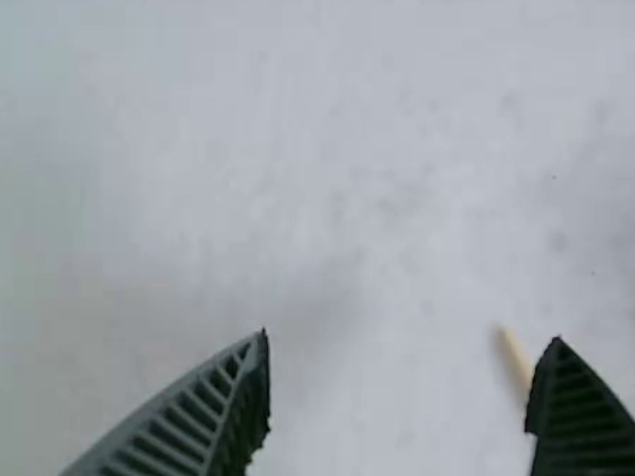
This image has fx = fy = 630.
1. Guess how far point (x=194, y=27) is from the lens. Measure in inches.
9.7
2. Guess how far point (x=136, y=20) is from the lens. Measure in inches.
9.8
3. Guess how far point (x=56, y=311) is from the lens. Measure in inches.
8.1
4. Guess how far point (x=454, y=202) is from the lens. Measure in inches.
8.2
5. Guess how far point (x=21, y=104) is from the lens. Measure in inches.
9.4
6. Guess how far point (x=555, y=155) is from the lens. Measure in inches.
8.3
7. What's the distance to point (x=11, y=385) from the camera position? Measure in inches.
7.7
